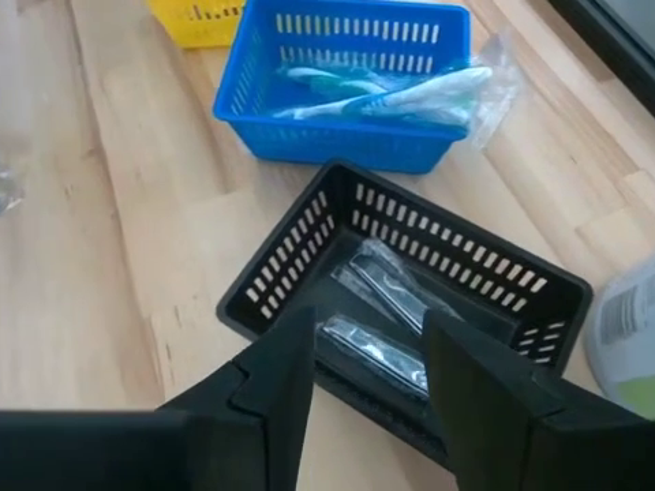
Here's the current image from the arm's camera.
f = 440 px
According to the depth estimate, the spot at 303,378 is 8.6 cm from the camera.
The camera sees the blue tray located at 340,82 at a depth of 30.8 cm.
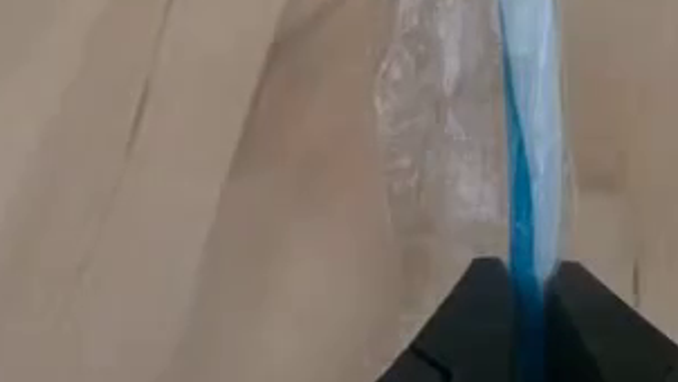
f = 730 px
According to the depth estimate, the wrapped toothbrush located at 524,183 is 10.6 cm from the camera.
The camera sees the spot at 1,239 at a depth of 17.9 cm.
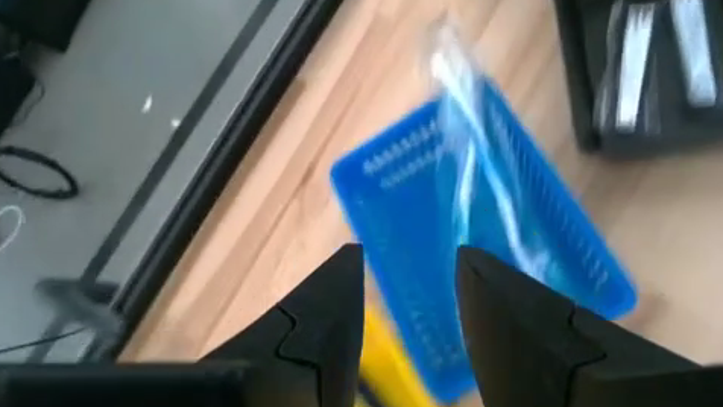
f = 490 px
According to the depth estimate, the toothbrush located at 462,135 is 27.2 cm from the camera.
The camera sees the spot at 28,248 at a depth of 180.9 cm.
